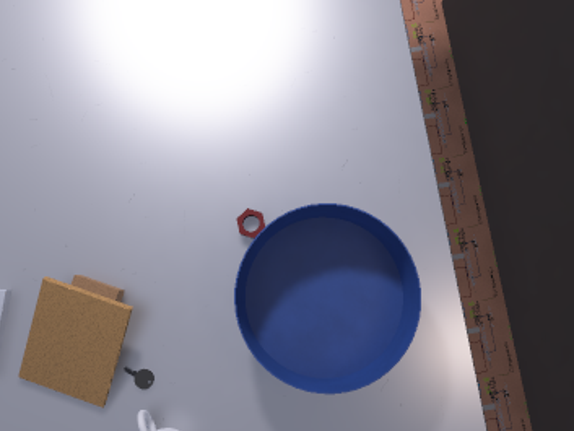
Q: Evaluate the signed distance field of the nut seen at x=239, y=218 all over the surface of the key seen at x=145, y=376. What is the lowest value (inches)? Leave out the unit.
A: 9.1
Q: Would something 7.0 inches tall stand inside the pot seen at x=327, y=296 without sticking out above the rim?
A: No.
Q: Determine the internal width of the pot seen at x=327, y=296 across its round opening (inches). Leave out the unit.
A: 9.6
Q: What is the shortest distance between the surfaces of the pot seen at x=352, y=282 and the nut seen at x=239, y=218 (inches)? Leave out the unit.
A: 0.5
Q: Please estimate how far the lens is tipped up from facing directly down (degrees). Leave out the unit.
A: 6
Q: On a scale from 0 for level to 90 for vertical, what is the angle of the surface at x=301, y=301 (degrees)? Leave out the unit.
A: 0
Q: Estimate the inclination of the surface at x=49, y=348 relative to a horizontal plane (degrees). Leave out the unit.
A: 25
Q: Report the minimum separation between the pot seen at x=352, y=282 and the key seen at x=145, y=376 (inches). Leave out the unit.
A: 5.9
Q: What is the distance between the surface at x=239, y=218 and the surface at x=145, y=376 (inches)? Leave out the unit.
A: 10.2
